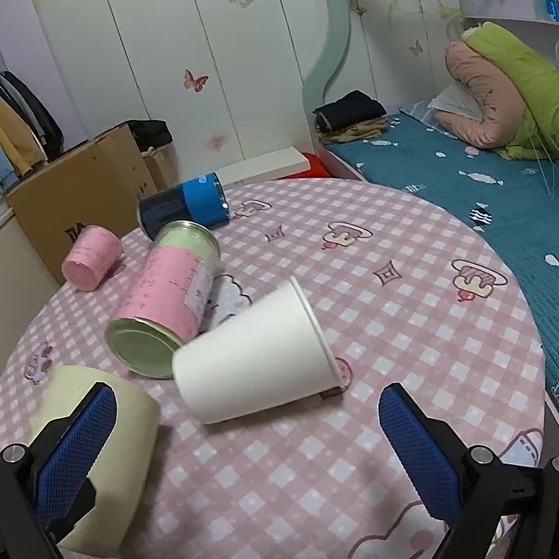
With focus locked on the white paper cup @ 268,357, does the pink cup @ 96,249 sit behind the focus or in front of the focus? Answer in JSON. Answer: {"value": "behind the focus"}
Suppose the robot spins its wrist half a turn around the camera's viewing axis. Would the pink cup @ 96,249 then appear left or right of the white paper cup @ 268,357? Answer in JSON. Answer: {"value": "right"}
Tearing strips off a print of this image starting at its bottom, which of the pink cup @ 96,249 or the white paper cup @ 268,357 is torn away first? Answer in JSON. Answer: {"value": "the white paper cup"}
Applying a synthetic depth-of-field filter focused right near the lens, which would lose less detail, the pink cup @ 96,249 or the white paper cup @ 268,357? Answer in JSON. Answer: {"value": "the white paper cup"}
When swapping the pink cup @ 96,249 and the white paper cup @ 268,357, which object travels toward the right of the frame: the white paper cup @ 268,357 or the pink cup @ 96,249? Answer in JSON. Answer: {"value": "the pink cup"}
